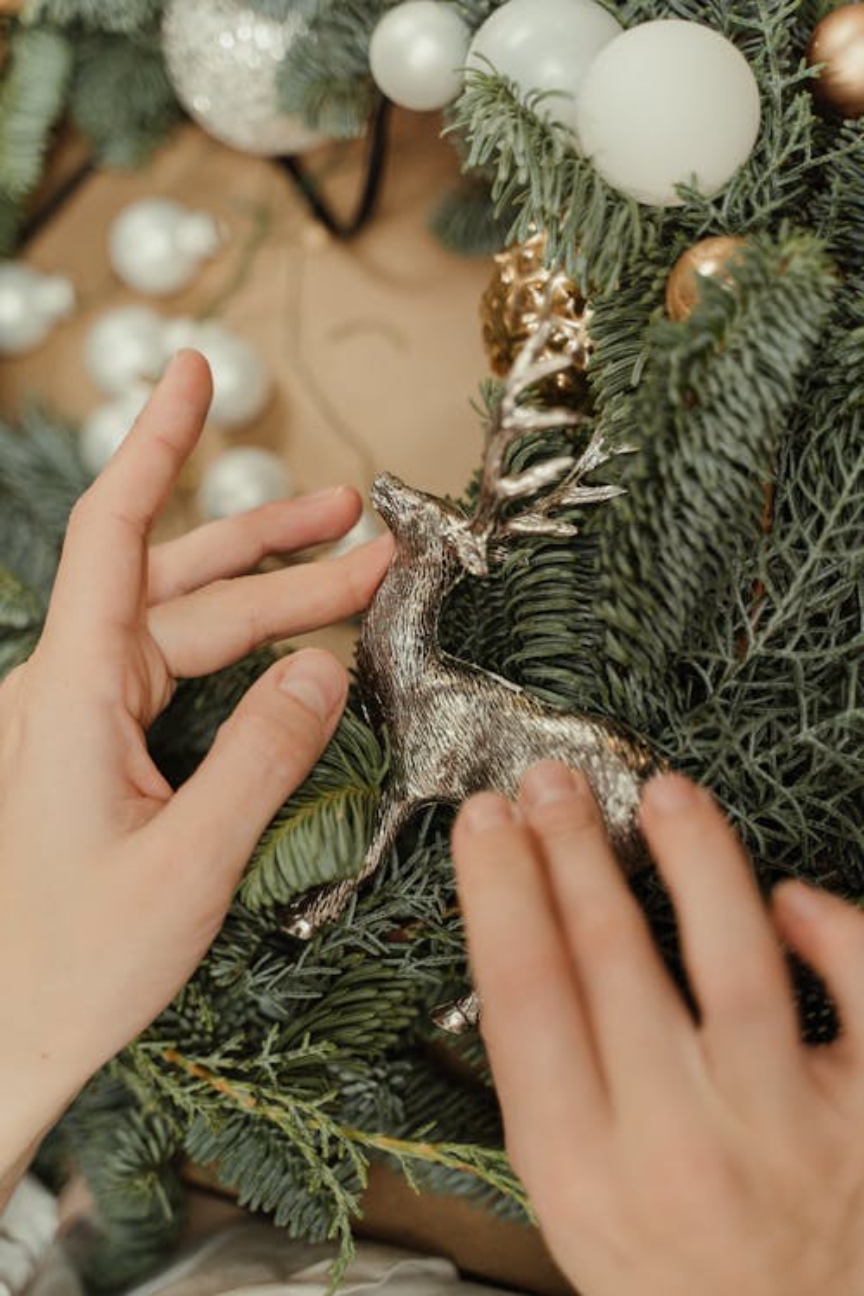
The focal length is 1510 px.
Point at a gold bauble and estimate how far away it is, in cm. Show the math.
Pixel: (527, 313)
Opposite edges: (505, 251), (579, 400)
Size in pixels = sqrt((579 - 505)^2 + (400 - 251)^2) = 166 px
Actual size ≈ 5.0 cm
Distance = focal length * actual size / size in pixels = 1510 * 5.0 / 166 = 45.5 cm
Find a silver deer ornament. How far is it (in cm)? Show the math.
Pixel: (458, 695)
Opposite edges: (443, 1022), (546, 322)
Size in pixels = sqrt((546 - 443)^2 + (1022 - 322)^2) = 708 px
Actual size ≈ 18.6 cm
Distance = focal length * actual size / size in pixels = 1510 * 18.6 / 708 = 39.7 cm
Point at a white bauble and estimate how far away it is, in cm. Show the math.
Pixel: (669, 111)
Opposite edges: (598, 170), (740, 52)
Size in pixels = sqrt((740 - 598)^2 + (170 - 52)^2) = 185 px
Actual size ≈ 4.5 cm
Distance = focal length * actual size / size in pixels = 1510 * 4.5 / 185 = 36.7 cm
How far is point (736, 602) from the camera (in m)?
0.39
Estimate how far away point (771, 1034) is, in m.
0.32
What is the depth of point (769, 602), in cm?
39.7
